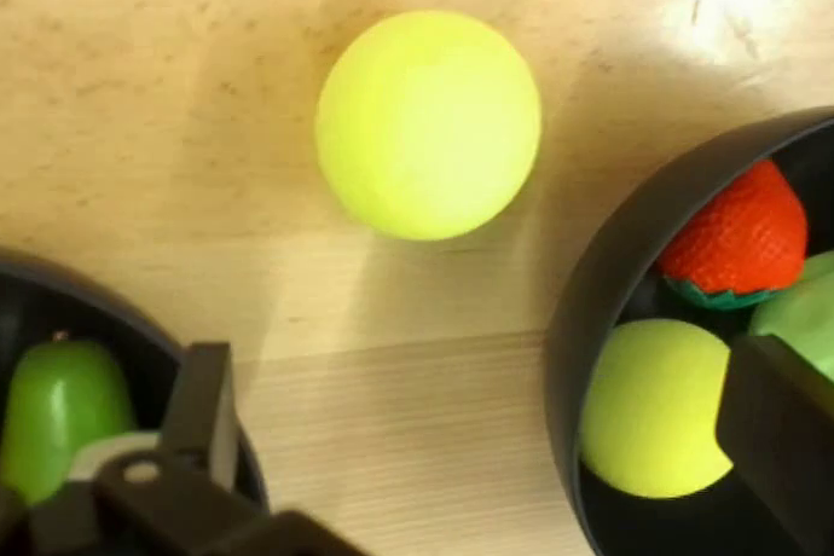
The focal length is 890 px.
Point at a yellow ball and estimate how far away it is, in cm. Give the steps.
Pixel: (649, 406)
Opposite edges: (652, 319), (656, 498)
Size in pixels = √((656 - 652)² + (498 - 319)²) = 179 px
Physical size ≈ 5.8 cm
Distance from the camera = focal length · physical size / size in pixels = 890 · 5.8 / 179 = 28.8 cm
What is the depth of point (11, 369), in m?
0.266
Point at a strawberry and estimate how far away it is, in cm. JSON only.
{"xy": [740, 231], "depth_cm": 26.7}
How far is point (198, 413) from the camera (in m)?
0.128
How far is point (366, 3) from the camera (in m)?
0.254
